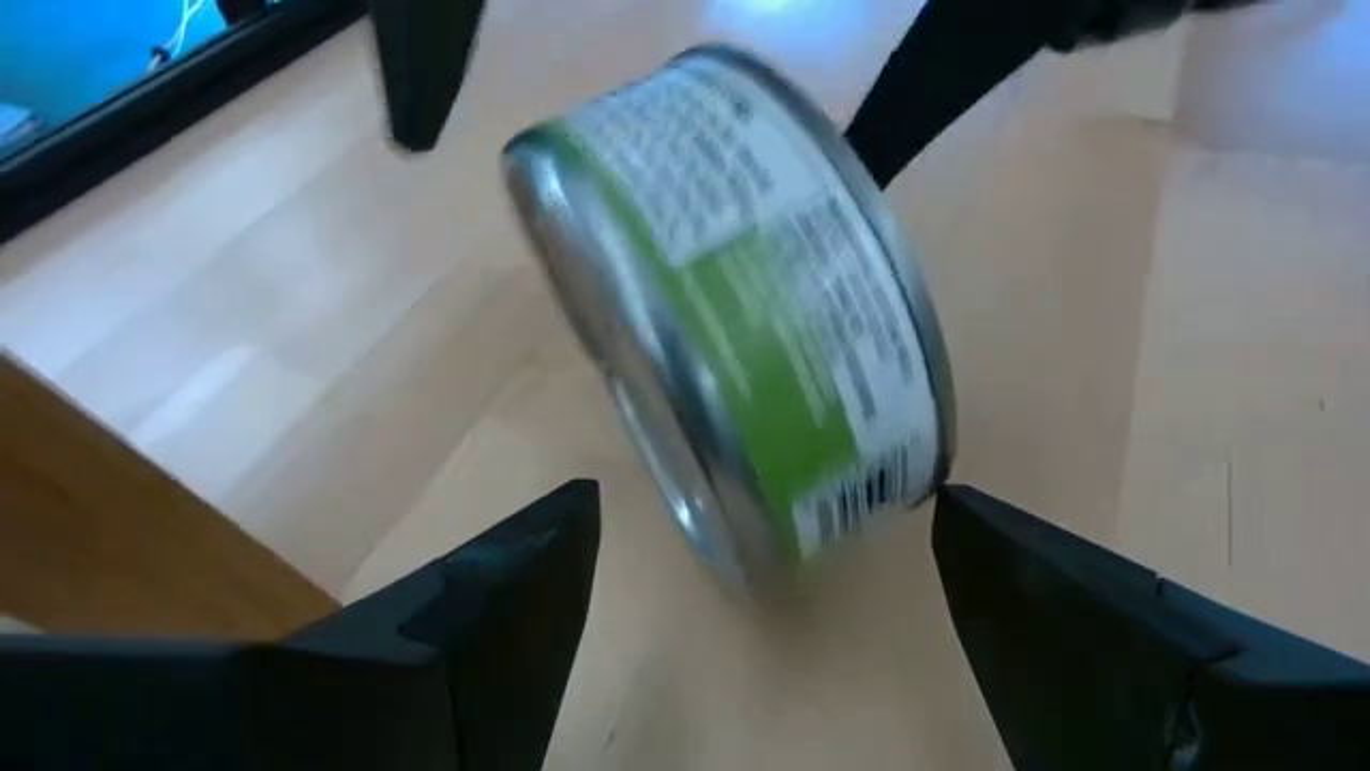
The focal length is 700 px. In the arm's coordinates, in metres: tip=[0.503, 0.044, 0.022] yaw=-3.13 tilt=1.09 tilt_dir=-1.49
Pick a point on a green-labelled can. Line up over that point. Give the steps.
Green-labelled can: pixel (748, 367)
Spot straight below the gripper: (754, 512)
Error right in the picture ≈ 0.001 m
Error up in the picture ≈ -0.002 m
Picture right, in the arm's axes = (cos(yaw), sin(yaw)) = (cos(-3.13), sin(-3.13)) = (-1.000, -0.012)
Picture up, in the arm's axes = (-sin(yaw), cos(yaw)) = (0.012, -1.000)
Move = error right × picture right + error up × picture up = 0.001 × (-1.000, -0.012) + (-0.002) × (0.012, -1.000) = (-0.001, 0.002) m
New position = tip + move = (0.503, 0.044) + (-0.001, 0.002) = (0.502, 0.046) m
Length of the move = √((-0.001)² + 0.002²) = 0.002 m
Already lined up (within 0.02 m)? 0.002 < 0.02, so yes
